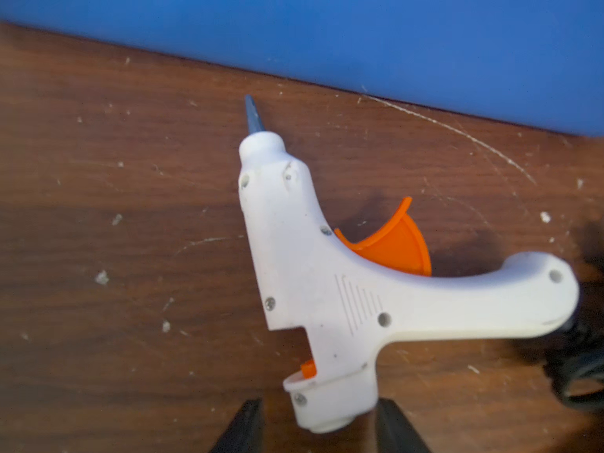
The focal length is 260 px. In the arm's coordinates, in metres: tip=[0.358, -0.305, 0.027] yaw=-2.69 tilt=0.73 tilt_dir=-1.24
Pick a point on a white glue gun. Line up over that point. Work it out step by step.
White glue gun: pixel (359, 302)
Going straight down, the gripper lands at: (314, 402)
Error right in the picture ≈ 0.011 m
Error up in the picture ≈ 0.031 m
Picture right, in the arm's axes = (cos(yaw), sin(yaw)) = (cos(-2.69), sin(-2.69)) = (-0.900, -0.436)
Picture up, in the arm's axes = (-sin(yaw), cos(yaw)) = (0.436, -0.900)
Move = error right × picture right + error up × picture up = 0.011 × (-0.900, -0.436) + 0.031 × (0.436, -0.900) = (0.004, -0.033) m
Goal = tip + move = (0.358, -0.305) + (0.004, -0.033) = (0.362, -0.338) m
Length of the move = √(0.004² + (-0.033)²) = 0.033 m
Lined up before the move (within 0.02 m)? 0.033 ≥ 0.02, so no
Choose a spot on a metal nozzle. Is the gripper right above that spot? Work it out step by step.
Metal nozzle: pixel (252, 115)
Going straight down, the gripper lands at: (314, 402)
Error right in the picture ≈ -0.030 m
Error up in the picture ≈ 0.111 m
Picture right, in the arm's axes = (cos(yaw), sin(yaw)) = (cos(-2.69), sin(-2.69)) = (-0.900, -0.436)
Picture up, in the arm's axes = (-sin(yaw), cos(yaw)) = (0.436, -0.900)
Move = error right × picture right + error up × picture up = -0.030 × (-0.900, -0.436) + 0.111 × (0.436, -0.900) = (0.075, -0.087) m
Goal = tip + move = (0.358, -0.305) + (0.075, -0.087) = (0.433, -0.392) m
Length of the move = √(0.075² + (-0.087)²) = 0.115 m
Lined up (within 0.02 m)? 0.115 ≥ 0.02, so no
